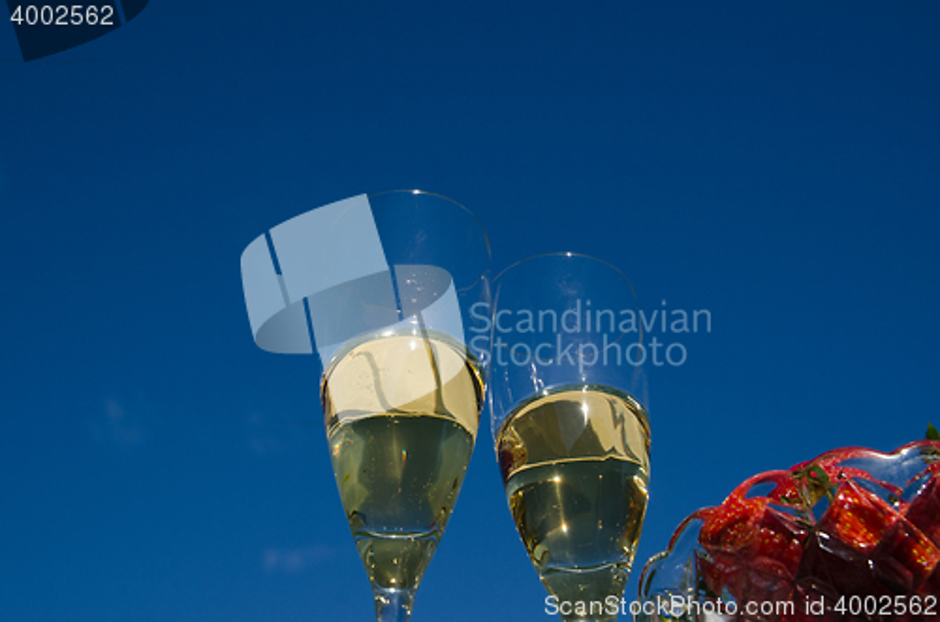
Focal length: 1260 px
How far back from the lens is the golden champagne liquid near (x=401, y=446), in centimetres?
Looks like 44.1 centimetres.
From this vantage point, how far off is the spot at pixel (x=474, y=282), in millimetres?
Estimated at 486 millimetres.
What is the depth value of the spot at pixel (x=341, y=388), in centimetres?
It's roughly 45.8 centimetres from the lens.
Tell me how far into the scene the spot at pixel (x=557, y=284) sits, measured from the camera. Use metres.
It's roughly 0.513 metres from the lens.
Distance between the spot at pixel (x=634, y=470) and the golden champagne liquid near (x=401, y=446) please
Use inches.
Estimated: 3.7 inches.
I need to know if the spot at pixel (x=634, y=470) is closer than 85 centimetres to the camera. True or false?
True
